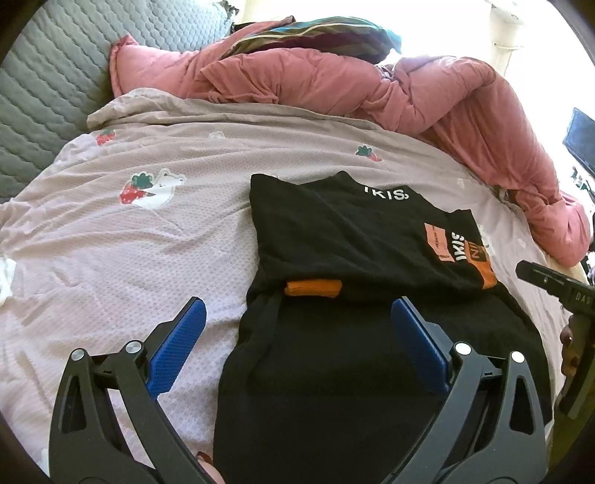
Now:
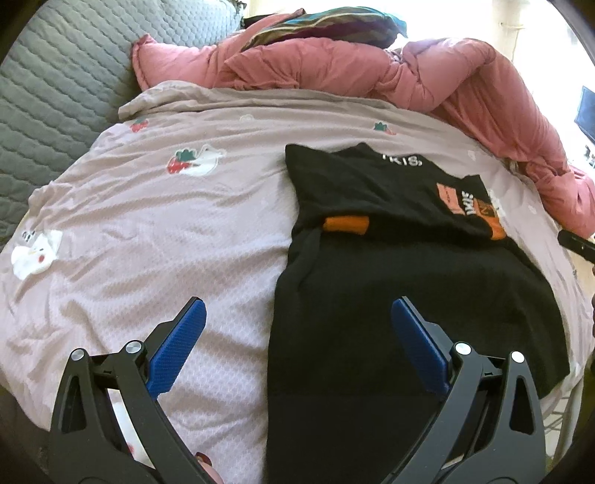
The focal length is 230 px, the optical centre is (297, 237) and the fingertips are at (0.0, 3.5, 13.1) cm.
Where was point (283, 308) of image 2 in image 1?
[229, 409]
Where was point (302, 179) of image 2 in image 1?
[265, 223]
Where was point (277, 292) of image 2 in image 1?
[221, 385]
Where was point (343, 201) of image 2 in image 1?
[312, 258]
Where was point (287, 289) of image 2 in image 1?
[233, 385]
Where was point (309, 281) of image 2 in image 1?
[261, 374]
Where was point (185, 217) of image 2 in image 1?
[128, 266]
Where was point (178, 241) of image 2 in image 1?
[119, 296]
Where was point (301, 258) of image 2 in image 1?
[253, 339]
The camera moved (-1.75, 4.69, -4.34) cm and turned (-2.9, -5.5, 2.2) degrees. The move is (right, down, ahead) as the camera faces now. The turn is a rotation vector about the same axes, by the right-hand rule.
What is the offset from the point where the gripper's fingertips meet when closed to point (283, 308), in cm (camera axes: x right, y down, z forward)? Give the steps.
Same point in image 1: (229, 409)
Lens distortion: too large to triangulate
Estimated depth ≈ 15.7 cm
Right of the camera ≈ -0.9 cm
Down from the camera ≈ 5.0 cm
From the fingertips = (right, down, depth) - fingertips = (-0.9, 5.0, 15.7) - (0.0, 3.5, 13.1) = (-0.9, 1.5, 2.6) cm
Between the fingers? no
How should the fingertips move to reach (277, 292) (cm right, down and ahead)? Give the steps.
Same point in image 1: (221, 385)
Lens distortion: too large to triangulate
Estimated depth ≈ 16.5 cm
Right of the camera = (x - centre x) × depth / focal length = (277 - 297) × 16.5 / 230 = -1.4 cm
Down from the camera = (y - centre y) × depth / focal length = (292 - 237) × 16.5 / 230 = 3.9 cm
From the fingertips = (right, down, depth) - fingertips = (-1.4, 3.9, 16.5) - (0.0, 3.5, 13.1) = (-1.4, 0.4, 3.4) cm
Between the fingers? no
